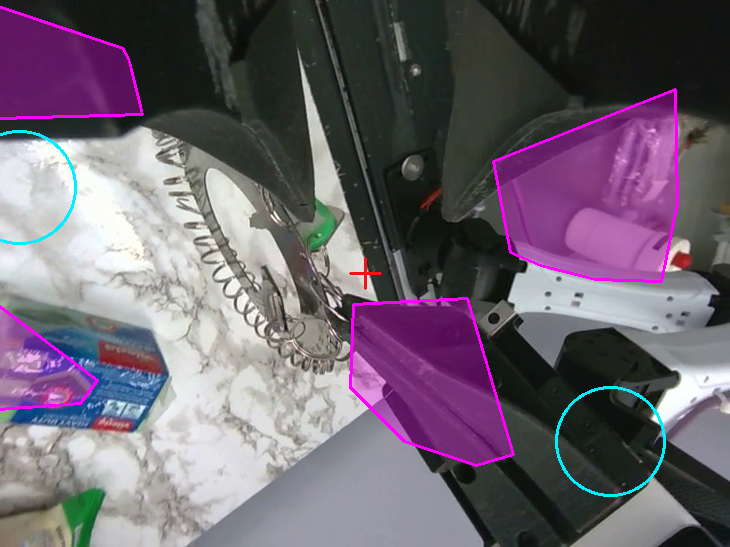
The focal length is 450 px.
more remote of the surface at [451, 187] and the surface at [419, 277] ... the surface at [419, 277]
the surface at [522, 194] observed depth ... 0.648m
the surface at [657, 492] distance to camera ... 0.164m
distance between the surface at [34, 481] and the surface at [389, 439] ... 0.435m
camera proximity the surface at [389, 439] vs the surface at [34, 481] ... the surface at [34, 481]
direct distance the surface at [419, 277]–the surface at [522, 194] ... 0.207m
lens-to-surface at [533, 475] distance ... 0.166m
